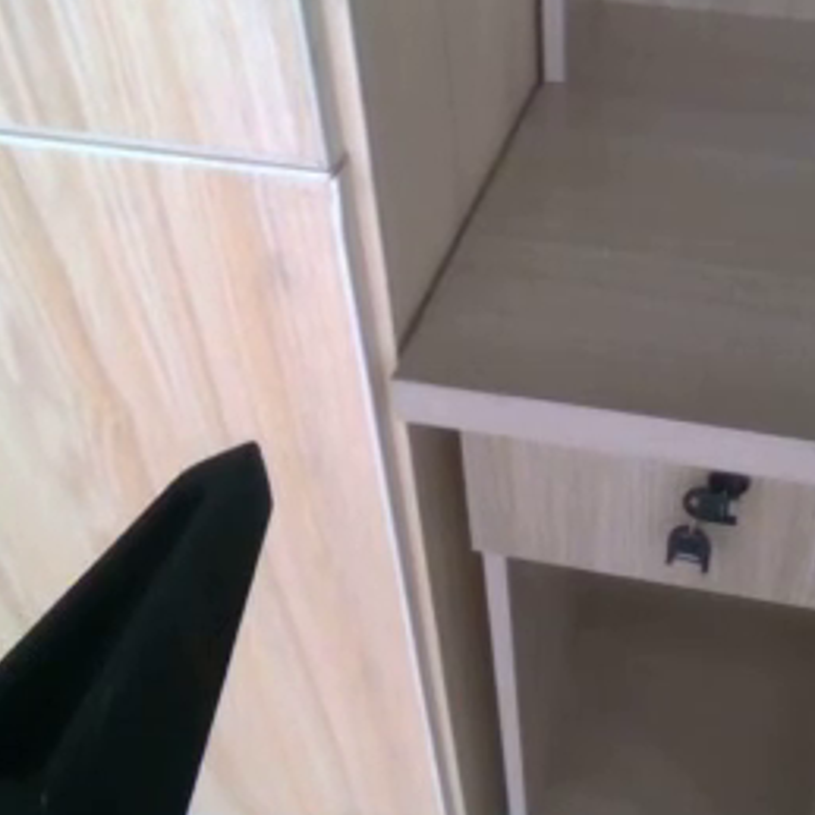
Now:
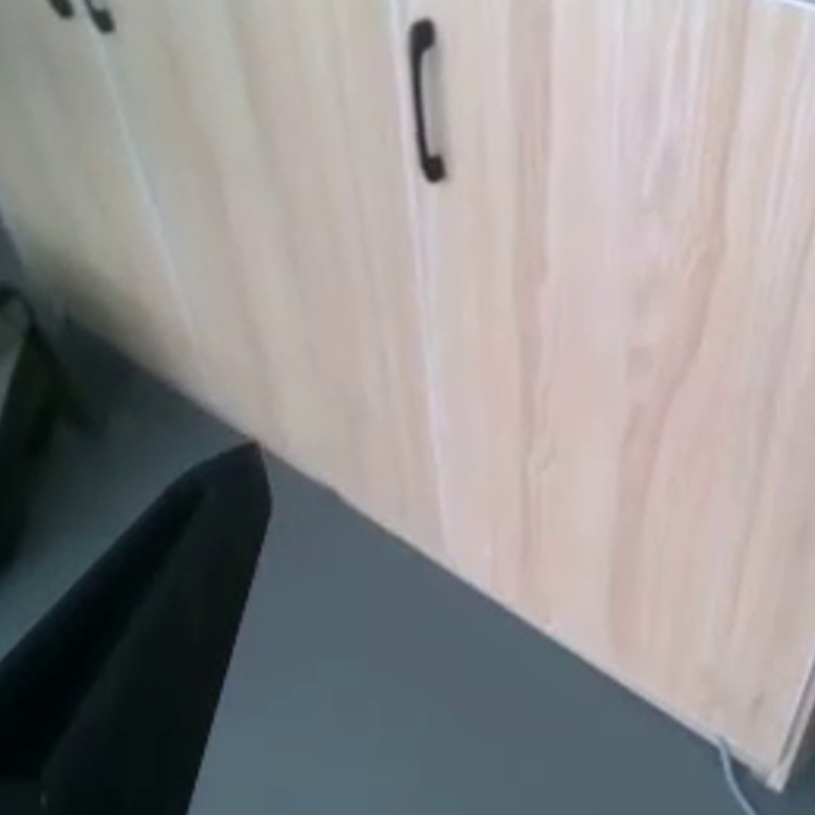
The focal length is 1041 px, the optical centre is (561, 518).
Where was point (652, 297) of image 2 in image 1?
[83, 480]
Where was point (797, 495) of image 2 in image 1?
[338, 634]
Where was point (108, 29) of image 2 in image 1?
out of view
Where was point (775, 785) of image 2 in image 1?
out of view
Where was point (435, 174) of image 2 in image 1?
out of view
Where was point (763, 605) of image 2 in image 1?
[362, 739]
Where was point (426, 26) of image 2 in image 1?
out of view
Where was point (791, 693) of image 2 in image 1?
[433, 806]
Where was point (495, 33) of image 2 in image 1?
out of view
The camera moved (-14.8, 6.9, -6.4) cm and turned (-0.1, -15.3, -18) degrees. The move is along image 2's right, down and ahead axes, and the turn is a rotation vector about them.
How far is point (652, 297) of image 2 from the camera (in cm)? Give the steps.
In image 1: (83, 480)
Lens distortion: small
Without the rotation = (83, 480) rotated by (0.1, 15.3, 18) degrees = (417, 388)
Shift in x = 417 - 652 = -235 px
Pixels from centre = 417 - 561 = -144 px
Depth = (focal length × move right - pixels from centre × move ahead) / shift = (1041 × (-14.8) - (-144) × (-6.4)) / (-235) = (-15406.8 - 921.6) / (-235) = -16328.4 / (-235) = 69.5 cm
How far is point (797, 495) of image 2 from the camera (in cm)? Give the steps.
In image 1: (338, 634)
Lens distortion: small
Without the rotation = (338, 634) rotated by (0.1, 15.3, 18) degrees = (591, 599)
Shift in x = 591 - 797 = -206 px
Pixels from centre = 591 - 561 = 30 px
Depth = (focal length × move right - pixels from centre × move ahead) / shift = (1041 × (-14.8) - 30 × (-6.4)) / (-206) = (-15406.8 - (-192)) / (-206) = -15214.8 / (-206) = 73.9 cm
